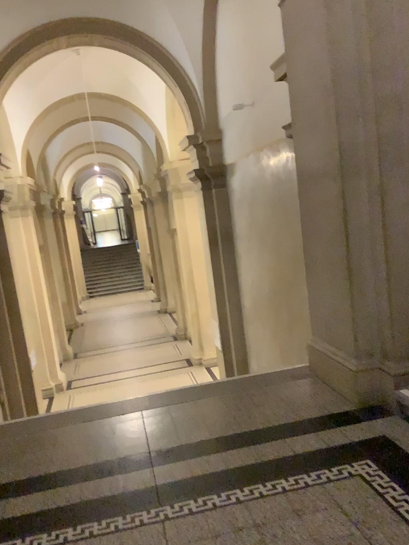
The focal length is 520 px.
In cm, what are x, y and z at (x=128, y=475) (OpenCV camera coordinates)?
(-43, 115, 289)

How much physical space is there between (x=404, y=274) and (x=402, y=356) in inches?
20.5

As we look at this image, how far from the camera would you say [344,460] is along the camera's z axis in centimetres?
275

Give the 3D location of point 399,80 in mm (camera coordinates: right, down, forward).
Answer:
(1122, -1100, 2995)

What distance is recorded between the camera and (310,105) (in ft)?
11.3

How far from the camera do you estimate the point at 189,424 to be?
3.46 metres

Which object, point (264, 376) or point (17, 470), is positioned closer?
point (17, 470)

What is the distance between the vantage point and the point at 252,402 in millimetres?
3710

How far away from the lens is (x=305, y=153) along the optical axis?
3.59 m

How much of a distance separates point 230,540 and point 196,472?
64cm

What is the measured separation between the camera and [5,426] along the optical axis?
12.5 ft

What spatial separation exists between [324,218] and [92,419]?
220 centimetres

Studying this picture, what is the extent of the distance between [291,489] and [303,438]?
0.56 m

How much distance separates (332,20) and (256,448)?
103 inches

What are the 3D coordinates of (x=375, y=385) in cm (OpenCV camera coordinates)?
(109, 72, 328)

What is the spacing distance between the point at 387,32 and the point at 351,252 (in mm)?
1300

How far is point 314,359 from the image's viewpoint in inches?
159

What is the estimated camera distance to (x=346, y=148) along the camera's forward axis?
328 centimetres

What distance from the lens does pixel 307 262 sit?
3891 mm
